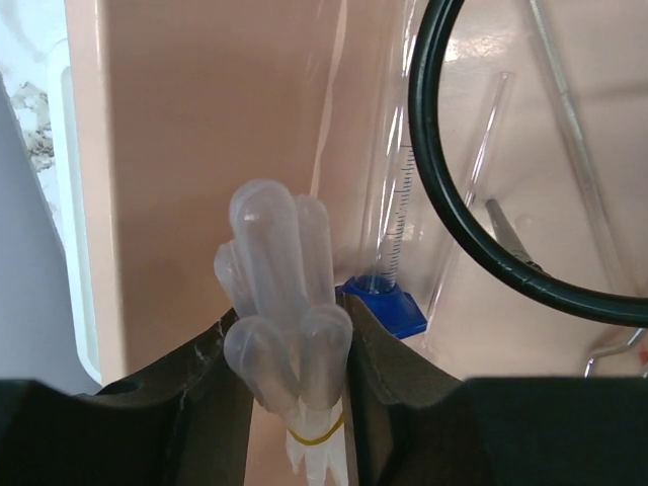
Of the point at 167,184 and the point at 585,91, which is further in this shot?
the point at 585,91

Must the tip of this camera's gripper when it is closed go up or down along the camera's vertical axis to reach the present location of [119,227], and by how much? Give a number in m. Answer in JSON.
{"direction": "up", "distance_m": 0.024}

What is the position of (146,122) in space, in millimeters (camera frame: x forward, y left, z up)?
(102, 41, 28)

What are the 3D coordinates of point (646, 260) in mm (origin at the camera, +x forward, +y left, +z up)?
(184, -137, -8)

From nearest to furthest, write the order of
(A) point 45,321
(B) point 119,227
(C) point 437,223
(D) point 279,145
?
(B) point 119,227 < (D) point 279,145 < (C) point 437,223 < (A) point 45,321

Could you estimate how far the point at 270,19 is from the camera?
0.130m

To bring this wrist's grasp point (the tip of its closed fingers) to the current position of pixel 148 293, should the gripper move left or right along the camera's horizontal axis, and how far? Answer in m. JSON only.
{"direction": "left", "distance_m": 0.042}

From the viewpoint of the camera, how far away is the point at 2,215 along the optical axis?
1.207 feet

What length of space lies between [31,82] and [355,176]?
259mm

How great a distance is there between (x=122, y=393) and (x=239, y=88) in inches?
3.59

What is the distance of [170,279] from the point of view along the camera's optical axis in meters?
0.129

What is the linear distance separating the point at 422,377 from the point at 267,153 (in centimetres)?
10.0

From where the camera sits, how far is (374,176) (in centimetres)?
21.3

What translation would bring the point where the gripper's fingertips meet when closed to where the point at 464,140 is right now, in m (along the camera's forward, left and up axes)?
(0.050, -0.071, 0.067)

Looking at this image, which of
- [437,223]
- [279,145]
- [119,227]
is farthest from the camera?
[437,223]

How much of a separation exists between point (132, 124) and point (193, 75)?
2.2 centimetres

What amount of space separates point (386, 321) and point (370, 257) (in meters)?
0.039

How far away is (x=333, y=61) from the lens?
6.72 inches

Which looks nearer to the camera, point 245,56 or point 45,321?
point 245,56

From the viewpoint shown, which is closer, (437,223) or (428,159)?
(428,159)

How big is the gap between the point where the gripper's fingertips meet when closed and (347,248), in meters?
0.081

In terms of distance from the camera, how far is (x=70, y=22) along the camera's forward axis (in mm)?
87

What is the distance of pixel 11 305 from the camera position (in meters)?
0.378

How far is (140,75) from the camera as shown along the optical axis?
96 mm

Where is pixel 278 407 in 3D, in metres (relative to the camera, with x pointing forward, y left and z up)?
(0.109, 0.011, -0.041)

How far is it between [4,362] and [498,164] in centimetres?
42.0

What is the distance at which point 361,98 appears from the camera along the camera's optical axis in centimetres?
18.8
